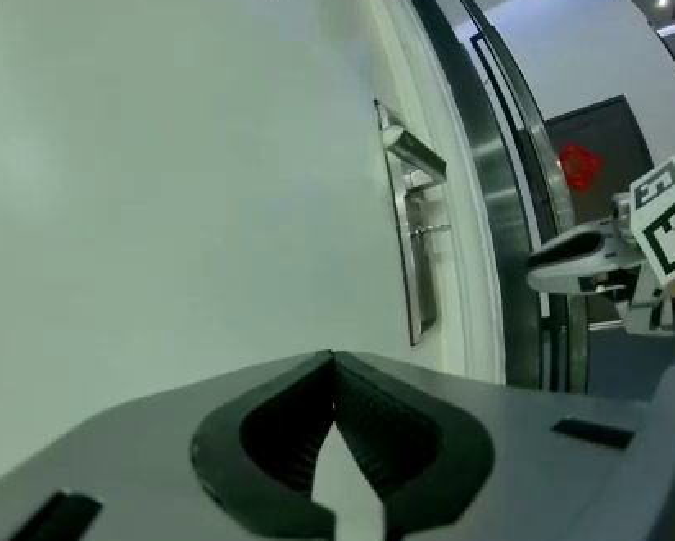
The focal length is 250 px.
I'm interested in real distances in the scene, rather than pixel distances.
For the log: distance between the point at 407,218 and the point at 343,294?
approx. 140 mm
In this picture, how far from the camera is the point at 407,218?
approx. 298 mm
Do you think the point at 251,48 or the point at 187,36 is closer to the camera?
the point at 187,36
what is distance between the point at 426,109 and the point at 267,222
approx. 373 mm
